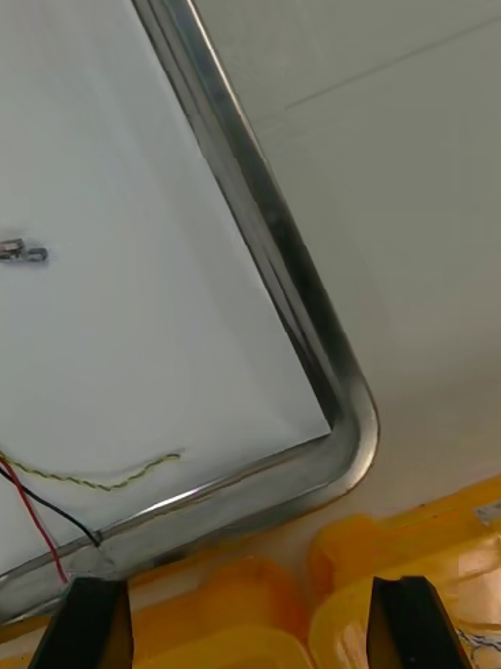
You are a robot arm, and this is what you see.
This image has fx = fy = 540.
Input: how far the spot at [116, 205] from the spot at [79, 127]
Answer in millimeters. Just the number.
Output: 40
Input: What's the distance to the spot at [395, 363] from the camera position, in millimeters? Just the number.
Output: 275
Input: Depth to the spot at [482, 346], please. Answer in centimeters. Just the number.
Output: 27.3
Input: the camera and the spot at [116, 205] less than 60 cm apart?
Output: Yes
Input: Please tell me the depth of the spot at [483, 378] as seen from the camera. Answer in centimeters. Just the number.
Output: 27.6
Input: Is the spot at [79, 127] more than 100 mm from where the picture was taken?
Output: Yes
